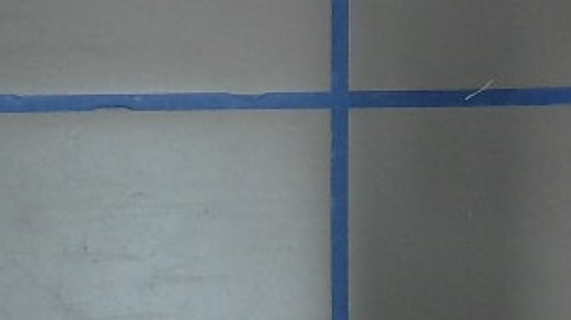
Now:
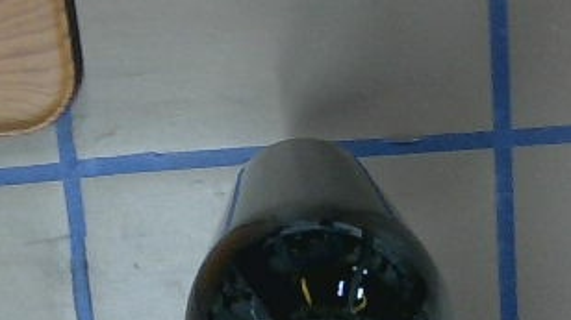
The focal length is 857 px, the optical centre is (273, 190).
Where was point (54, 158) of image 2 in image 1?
out of view
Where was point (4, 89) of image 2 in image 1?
out of view
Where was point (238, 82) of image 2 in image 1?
[94, 32]
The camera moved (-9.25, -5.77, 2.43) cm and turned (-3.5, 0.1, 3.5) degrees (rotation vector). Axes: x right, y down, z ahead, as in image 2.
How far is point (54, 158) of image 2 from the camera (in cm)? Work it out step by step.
In image 1: out of view, so can't triangulate
Estimated depth ≈ 48.1 cm
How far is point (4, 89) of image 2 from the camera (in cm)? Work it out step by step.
In image 1: out of view, so can't triangulate
Estimated depth ≈ 47.2 cm
